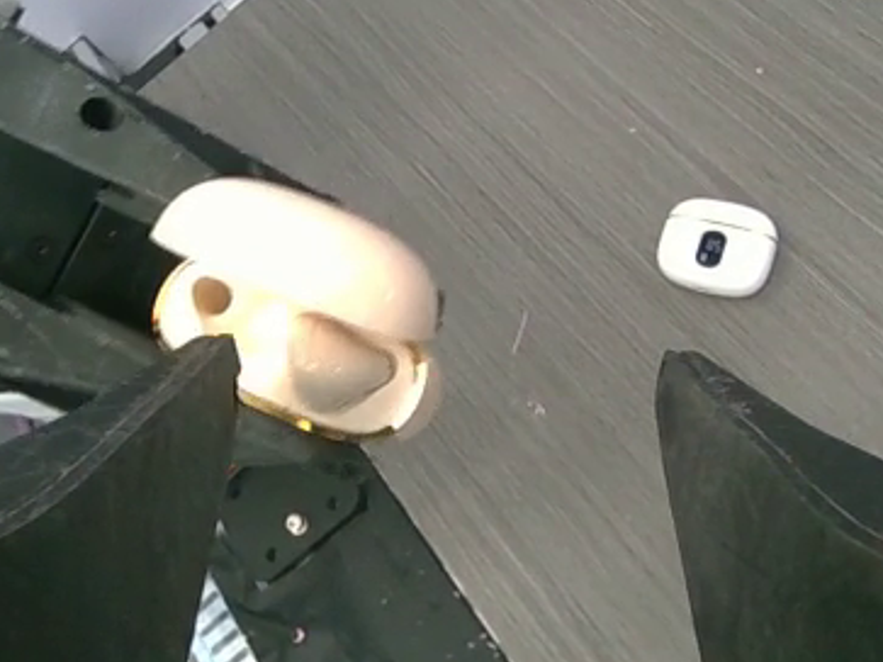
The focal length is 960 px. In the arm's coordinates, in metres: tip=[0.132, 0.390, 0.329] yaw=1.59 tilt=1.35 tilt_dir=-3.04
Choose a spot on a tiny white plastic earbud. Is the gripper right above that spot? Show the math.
Tiny white plastic earbud: at (324, 298)
Spot straight below the gripper: (689, 600)
Error right in the picture: about -0.020 m
Error up in the picture: about 0.013 m
Picture right, in the arm's axes = (cos(yaw), sin(yaw)) = (cos(1.59), sin(1.59)) = (-0.019, 1.000)
Picture up, in the arm's axes = (-sin(yaw), cos(yaw)) = (-1.000, -0.019)
Move = error right * picture right + error up * picture up = -0.020 * (-0.019, 1.000) + 0.013 * (-1.000, -0.019) = (-0.013, -0.020) m
Goal = tip + move = (0.132, 0.390) + (-0.013, -0.020) = (0.119, 0.370) m
Length of the move = sqrt((-0.013)^2 + (-0.020)^2) = 0.024 m
Lined up (within 0.02 m)? 0.024 >= 0.02, so no
